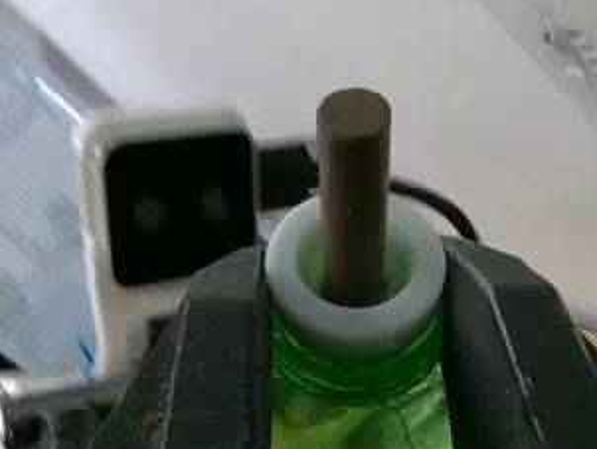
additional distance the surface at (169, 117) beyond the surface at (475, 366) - 12 cm
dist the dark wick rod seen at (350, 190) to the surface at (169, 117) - 14 cm
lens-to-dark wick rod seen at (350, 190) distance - 8 cm
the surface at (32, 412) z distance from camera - 18 cm
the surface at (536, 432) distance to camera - 7 cm
